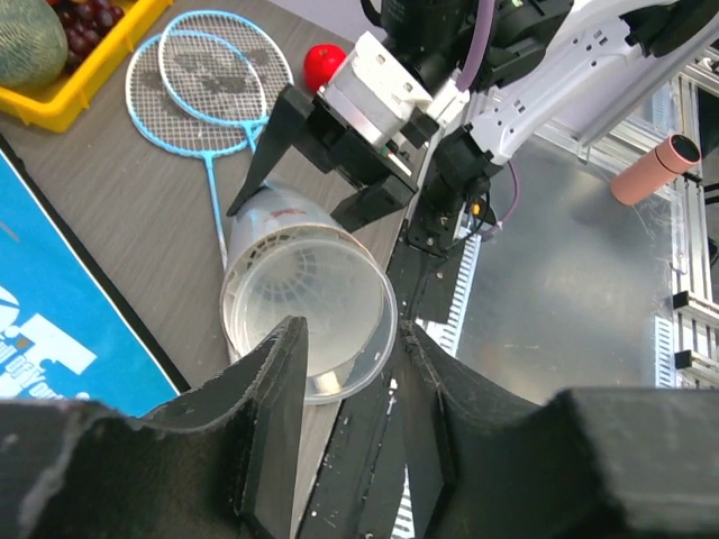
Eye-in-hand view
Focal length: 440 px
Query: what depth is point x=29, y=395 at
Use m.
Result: 0.436 metres or so.
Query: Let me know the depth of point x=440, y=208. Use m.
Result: Close to 0.679 metres.
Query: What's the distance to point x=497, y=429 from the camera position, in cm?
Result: About 4.5 centimetres.
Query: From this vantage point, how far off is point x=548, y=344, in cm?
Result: Its depth is about 66.4 centimetres.
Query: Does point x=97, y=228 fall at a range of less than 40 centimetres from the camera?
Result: Nope
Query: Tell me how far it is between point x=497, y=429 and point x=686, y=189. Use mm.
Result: Somewhere around 1120 millimetres.
